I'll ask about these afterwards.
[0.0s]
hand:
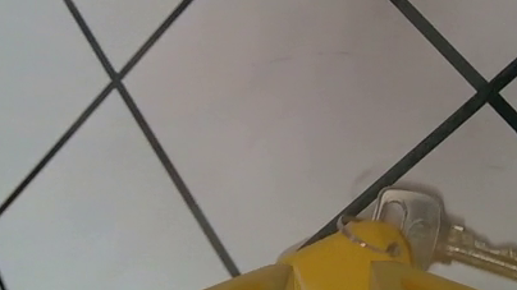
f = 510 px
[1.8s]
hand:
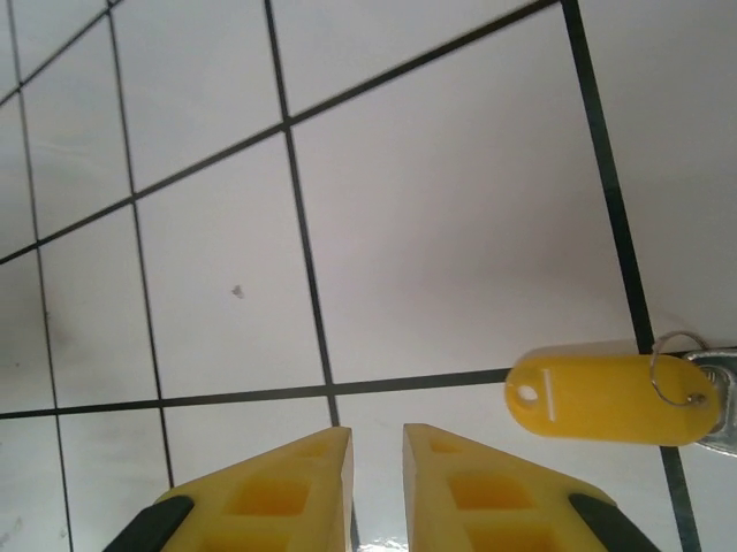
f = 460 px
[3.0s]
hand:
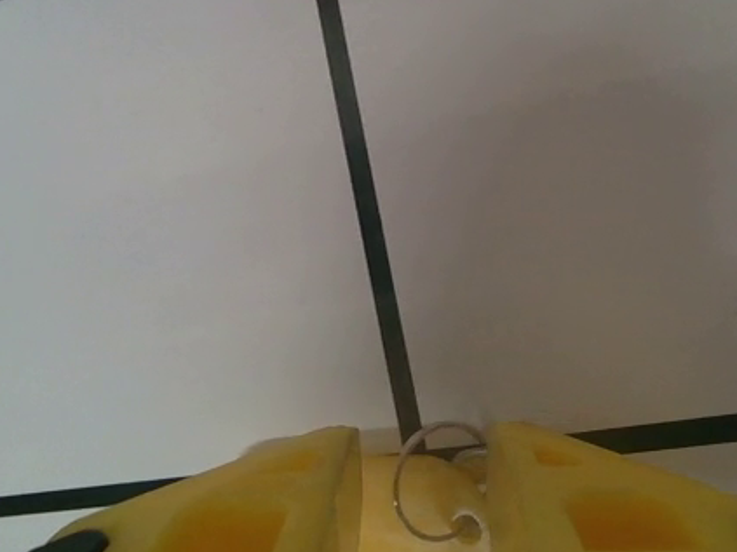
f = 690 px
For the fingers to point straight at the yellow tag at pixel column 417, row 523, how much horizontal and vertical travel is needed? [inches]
left 0.0 inches and down 0.7 inches
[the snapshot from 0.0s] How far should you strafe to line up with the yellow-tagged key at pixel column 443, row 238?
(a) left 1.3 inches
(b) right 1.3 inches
b
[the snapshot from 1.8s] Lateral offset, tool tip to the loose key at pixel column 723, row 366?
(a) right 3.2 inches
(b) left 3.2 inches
a
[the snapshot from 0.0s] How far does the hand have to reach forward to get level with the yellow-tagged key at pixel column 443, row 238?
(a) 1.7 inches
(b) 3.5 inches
a
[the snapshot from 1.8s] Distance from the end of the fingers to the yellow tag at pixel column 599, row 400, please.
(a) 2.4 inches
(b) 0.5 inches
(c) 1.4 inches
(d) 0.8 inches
a
